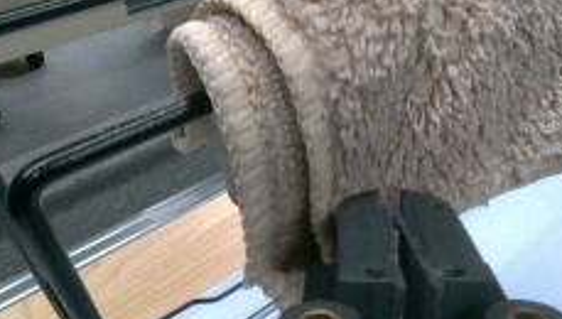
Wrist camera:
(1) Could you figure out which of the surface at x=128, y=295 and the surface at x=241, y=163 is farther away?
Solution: The surface at x=128, y=295 is deeper.
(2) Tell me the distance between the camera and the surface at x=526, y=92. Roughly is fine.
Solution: Somewhere near 114 mm.
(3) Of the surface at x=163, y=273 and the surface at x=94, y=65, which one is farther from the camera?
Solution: The surface at x=94, y=65 is the farther one.
